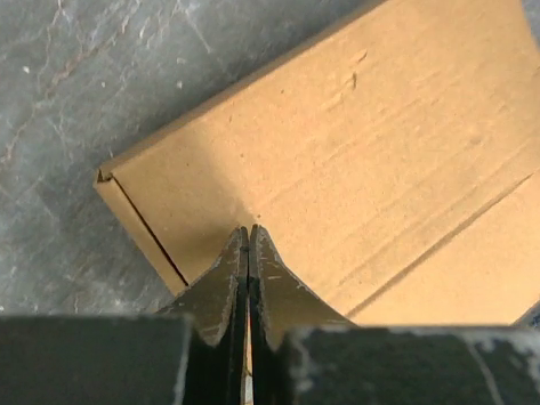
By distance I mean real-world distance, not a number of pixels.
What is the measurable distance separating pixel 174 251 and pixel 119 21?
0.342 feet

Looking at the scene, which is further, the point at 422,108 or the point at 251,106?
the point at 422,108

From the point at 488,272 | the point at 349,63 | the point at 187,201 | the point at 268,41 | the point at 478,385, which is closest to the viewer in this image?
the point at 478,385

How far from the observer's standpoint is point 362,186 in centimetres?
17.8

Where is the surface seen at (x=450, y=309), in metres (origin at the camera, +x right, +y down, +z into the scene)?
(0.076, 0.045, 0.193)

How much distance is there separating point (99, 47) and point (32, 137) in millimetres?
47

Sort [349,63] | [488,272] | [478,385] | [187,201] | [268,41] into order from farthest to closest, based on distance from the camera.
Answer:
[268,41] → [488,272] → [349,63] → [187,201] → [478,385]

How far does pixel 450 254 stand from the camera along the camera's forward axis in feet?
0.632

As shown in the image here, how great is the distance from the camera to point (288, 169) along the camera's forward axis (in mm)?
166

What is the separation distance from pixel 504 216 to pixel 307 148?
0.101 metres

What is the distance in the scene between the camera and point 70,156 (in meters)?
0.178

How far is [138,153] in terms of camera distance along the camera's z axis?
0.147 metres

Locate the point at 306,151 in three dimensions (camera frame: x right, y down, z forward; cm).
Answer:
(1.4, -2.0, 16.9)

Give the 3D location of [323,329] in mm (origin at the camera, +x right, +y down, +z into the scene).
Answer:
(4, 10, 35)

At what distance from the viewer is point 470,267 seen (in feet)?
0.644

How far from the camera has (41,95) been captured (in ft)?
0.561

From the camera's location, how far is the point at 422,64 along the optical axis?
188 millimetres

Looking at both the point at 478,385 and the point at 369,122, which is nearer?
the point at 478,385

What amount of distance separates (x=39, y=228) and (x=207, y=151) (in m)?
0.077

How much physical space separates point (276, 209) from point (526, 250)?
0.408ft

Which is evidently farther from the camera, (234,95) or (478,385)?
(234,95)

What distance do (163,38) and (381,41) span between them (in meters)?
0.095

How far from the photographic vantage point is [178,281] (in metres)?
0.159
